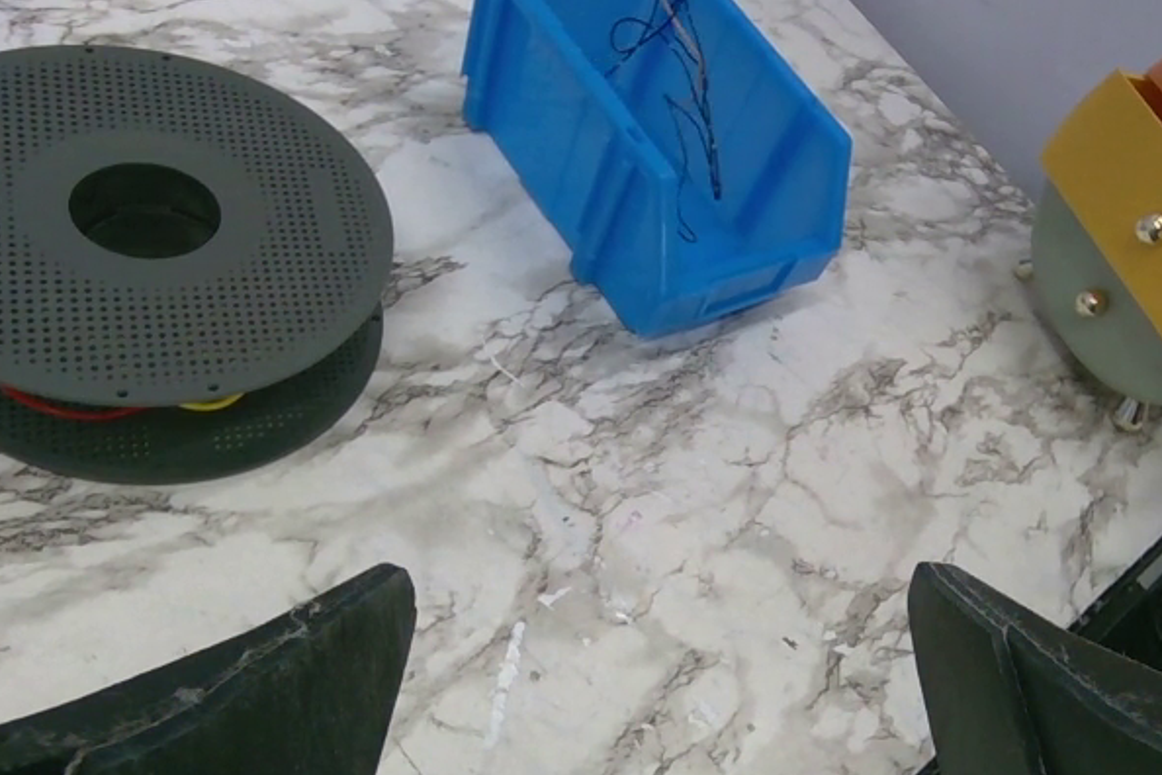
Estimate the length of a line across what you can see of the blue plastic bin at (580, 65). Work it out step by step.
True span ≈ 17.5 cm
Edges: (543, 209), (773, 50)
Span in the image = √((773 − 543)² + (209 − 50)²) = 280 px
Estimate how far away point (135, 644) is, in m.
0.33
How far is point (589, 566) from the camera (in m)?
0.43
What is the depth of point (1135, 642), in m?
0.54
